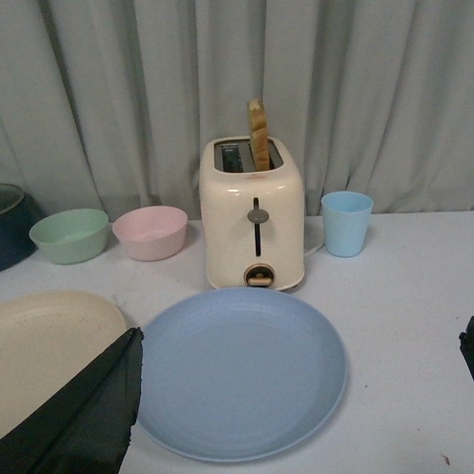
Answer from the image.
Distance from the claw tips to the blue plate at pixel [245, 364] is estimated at 34.3 cm.
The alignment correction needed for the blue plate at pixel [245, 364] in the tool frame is 1.9 cm to the left and 25.8 cm down.
